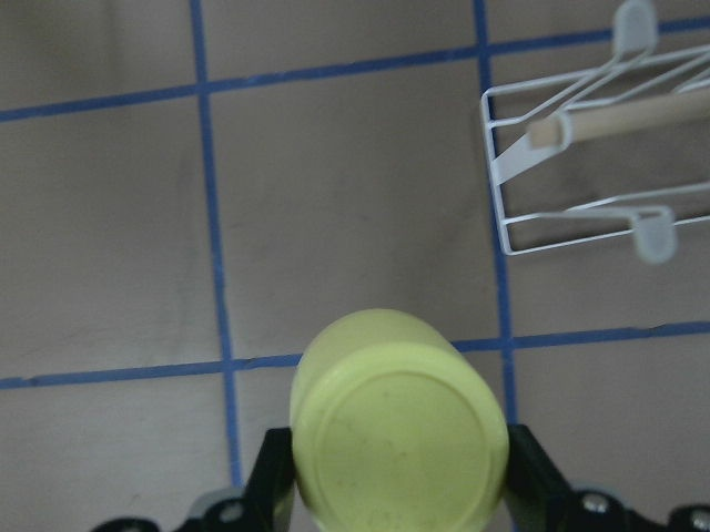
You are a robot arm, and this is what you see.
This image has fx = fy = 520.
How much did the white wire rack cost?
Can't tell from the photo.
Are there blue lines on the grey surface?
Yes, there are.
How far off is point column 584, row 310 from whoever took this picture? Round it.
It's 42 centimeters away.
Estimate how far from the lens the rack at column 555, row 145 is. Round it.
Close to 25 centimeters.
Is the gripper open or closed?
It is closed around the object between its fingers.
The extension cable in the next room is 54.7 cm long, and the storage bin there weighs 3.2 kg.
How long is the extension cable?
54.7 cm
